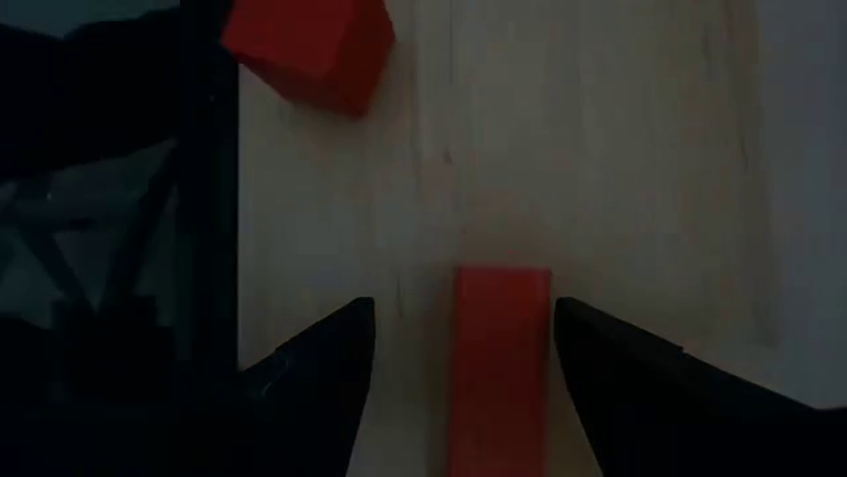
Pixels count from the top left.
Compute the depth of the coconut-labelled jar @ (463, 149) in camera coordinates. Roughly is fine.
I can't see the coconut-labelled jar here.
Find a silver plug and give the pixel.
I can't tell, because I don't see any silver plug.
